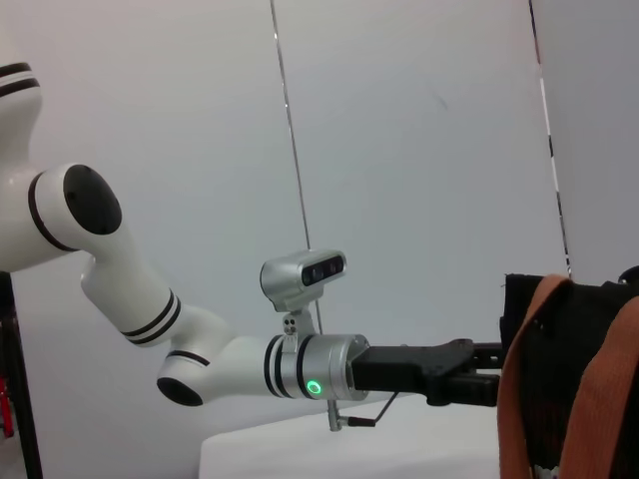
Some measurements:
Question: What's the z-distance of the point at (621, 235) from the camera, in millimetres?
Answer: Close to 884 millimetres.

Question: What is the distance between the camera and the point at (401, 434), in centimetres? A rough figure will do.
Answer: I'd say 84 centimetres.

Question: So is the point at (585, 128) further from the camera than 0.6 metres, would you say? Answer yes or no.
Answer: Yes

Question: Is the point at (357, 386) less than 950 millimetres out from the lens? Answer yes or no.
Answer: Yes

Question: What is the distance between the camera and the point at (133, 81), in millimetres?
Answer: The camera is 878 millimetres from the point at (133, 81).

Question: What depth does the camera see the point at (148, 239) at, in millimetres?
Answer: Roughly 887 millimetres.

